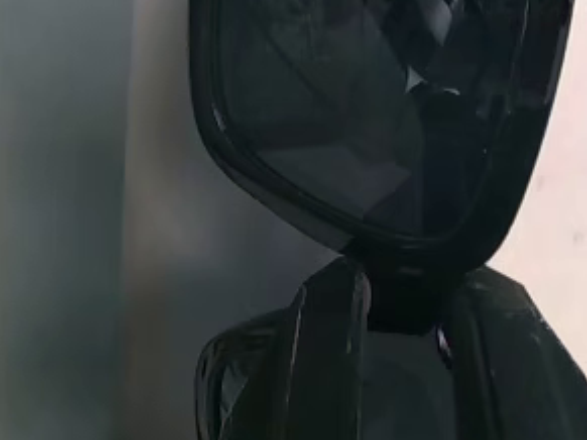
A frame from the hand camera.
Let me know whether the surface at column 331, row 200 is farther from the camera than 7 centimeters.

Yes.

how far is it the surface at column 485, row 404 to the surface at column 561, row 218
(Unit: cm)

15 centimeters.

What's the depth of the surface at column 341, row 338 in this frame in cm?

10 centimeters.

